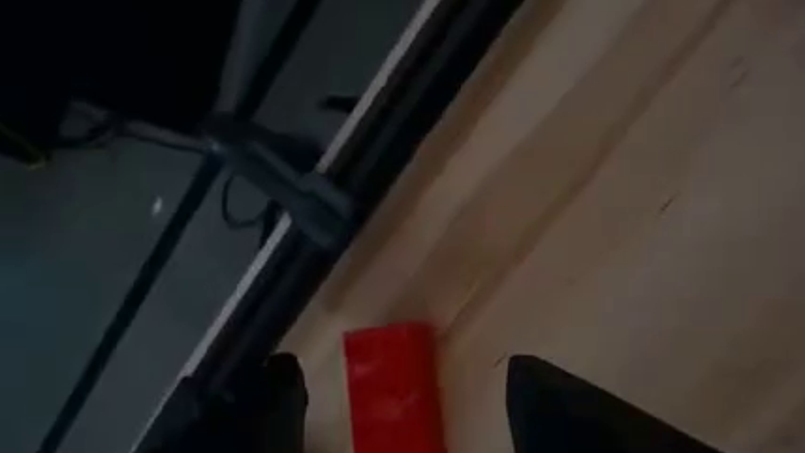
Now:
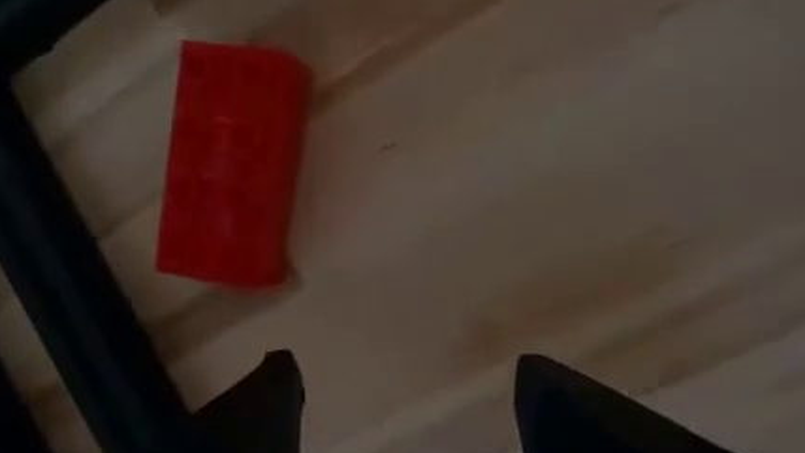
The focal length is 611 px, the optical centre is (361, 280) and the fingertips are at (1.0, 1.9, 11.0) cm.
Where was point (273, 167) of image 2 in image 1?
[418, 400]
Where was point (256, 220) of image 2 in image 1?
[416, 441]
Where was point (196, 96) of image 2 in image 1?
[357, 367]
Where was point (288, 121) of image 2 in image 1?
[420, 365]
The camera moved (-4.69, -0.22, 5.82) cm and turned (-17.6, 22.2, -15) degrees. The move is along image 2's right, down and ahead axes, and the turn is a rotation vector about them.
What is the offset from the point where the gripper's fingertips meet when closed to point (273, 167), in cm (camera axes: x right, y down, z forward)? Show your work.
In image 1: (418, 400)
Lens distortion: small
With the camera's turn undone = (418, 400) rotated by (17.6, -22.2, 15) degrees = (168, 190)
Shift in x = 168 - 273 = -105 px
Pixels from centre = 168 - 361 = -193 px
Depth = (focal length × move right - pixels from centre × move ahead) / shift = (611 × (-4.69) - (-193) × 5.82) / (-105) = (-2865.59 - (-1123.26)) / (-105) = -1742.33 / (-105) = 16.6 cm
Right of the camera = (x - centre x) × depth / focal length = (273 - 361) × 16.6 / 611 = -2.4 cm
Down from the camera = (y - centre y) × depth / focal length = (167 - 280) × 16.6 / 611 = -3.1 cm
Offset = (right, down, depth) - fingertips = (-2.4, -3.1, 16.6) - (1.0, 1.9, 11.0) = (-3.4, -5.0, 5.6) cm
Would the fingertips close on that exact spot? no
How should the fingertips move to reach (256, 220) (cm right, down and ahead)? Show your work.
In image 1: (416, 441)
Lens distortion: small
With the camera's turn undone = (416, 441) rotated by (17.6, -22.2, 15) degrees = (156, 230)
Shift in x = 156 - 256 = -100 px
Pixels from centre = 156 - 361 = -205 px
Depth = (focal length × move right - pixels from centre × move ahead) / shift = (611 × (-4.69) - (-205) × 5.82) / (-100) = (-2865.59 - (-1193.1)) / (-100) = -1672.49 / (-100) = 16.7 cm
Right of the camera = (x - centre x) × depth / focal length = (256 - 361) × 16.7 / 611 = -2.9 cm
Down from the camera = (y - centre y) × depth / focal length = (220 - 280) × 16.7 / 611 = -1.6 cm
Offset = (right, down, depth) - fingertips = (-2.9, -1.6, 16.7) - (1.0, 1.9, 11.0) = (-3.9, -3.5, 5.7) cm
Would the fingertips close on that exact spot? no
